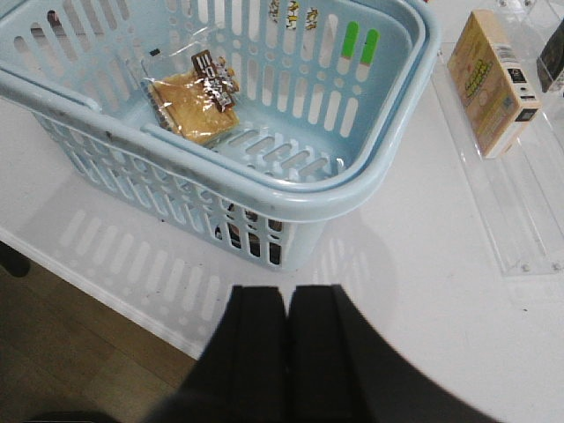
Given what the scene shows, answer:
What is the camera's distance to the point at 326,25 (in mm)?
387

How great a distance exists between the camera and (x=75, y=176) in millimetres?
461

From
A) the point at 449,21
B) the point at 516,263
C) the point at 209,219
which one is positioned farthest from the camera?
the point at 449,21

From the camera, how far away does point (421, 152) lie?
50.5cm

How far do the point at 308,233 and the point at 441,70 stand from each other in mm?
373

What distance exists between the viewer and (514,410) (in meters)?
0.361

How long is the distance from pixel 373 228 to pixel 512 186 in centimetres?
17.2

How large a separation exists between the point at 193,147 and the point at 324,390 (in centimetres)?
19.7

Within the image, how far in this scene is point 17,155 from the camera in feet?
1.544

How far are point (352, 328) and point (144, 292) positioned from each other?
0.342 metres

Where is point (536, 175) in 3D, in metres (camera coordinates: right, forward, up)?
(0.288, 0.491, 0.029)

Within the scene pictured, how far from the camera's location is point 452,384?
1.213ft

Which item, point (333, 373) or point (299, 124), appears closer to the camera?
point (333, 373)

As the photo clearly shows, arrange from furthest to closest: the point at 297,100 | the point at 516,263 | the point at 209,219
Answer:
the point at 297,100, the point at 516,263, the point at 209,219

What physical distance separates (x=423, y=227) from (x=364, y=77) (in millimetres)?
164

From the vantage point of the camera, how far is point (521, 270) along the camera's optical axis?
1.414 ft

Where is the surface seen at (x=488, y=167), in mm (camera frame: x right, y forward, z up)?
(238, 497, 38)

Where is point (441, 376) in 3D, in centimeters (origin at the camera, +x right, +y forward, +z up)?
(13.8, 37.3, -15.0)

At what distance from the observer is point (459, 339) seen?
39.0 centimetres

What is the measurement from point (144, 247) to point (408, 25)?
306 millimetres

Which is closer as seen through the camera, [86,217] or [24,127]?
[86,217]

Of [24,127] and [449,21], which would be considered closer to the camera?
[24,127]

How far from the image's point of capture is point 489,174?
19.35 inches
